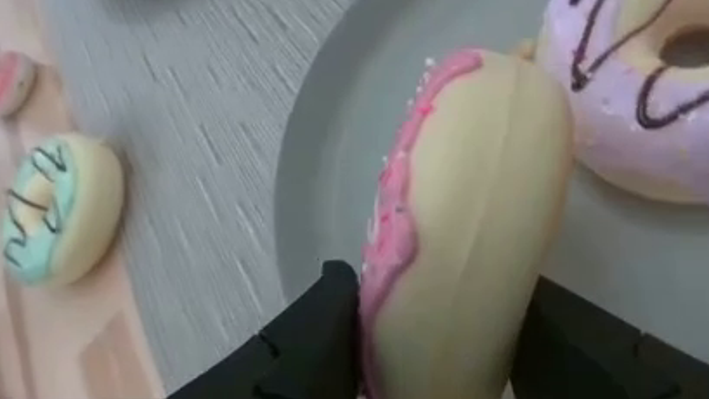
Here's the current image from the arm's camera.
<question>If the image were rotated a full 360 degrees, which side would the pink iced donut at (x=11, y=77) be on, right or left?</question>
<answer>left</answer>
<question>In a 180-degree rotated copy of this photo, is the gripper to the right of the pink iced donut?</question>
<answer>no</answer>
